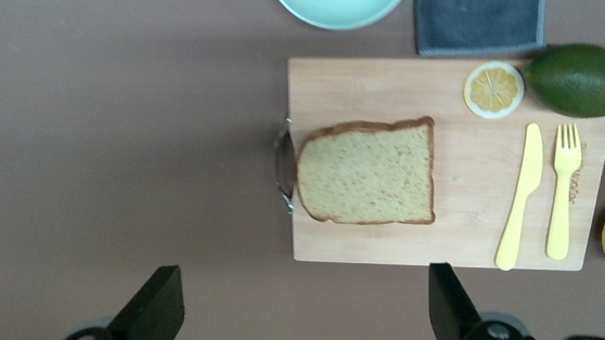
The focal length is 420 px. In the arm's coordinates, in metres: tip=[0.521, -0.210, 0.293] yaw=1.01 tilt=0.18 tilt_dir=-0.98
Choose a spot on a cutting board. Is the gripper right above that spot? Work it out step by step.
Cutting board: pixel (333, 91)
Where the gripper would land: (341, 99)
Gap right in the picture ≈ -0.008 m
Gap up in the picture ≈ 0.008 m
Picture right, in the arm's axes = (cos(yaw), sin(yaw)) = (cos(1.01), sin(1.01)) = (0.532, 0.847)
Picture up, in the arm's axes = (-sin(yaw), cos(yaw)) = (-0.847, 0.532)
Move = gap right × picture right + gap up × picture up = -0.008 × (0.532, 0.847) + 0.008 × (-0.847, 0.532) = (-0.011, -0.003) m
Goal = tip + move = (0.521, -0.210) + (-0.011, -0.003) = (0.510, -0.213) m
Distance to move = √((-0.011)² + (-0.003)²) = 0.011 m
Lined up (within 0.02 m)? 0.011 < 0.02, so yes
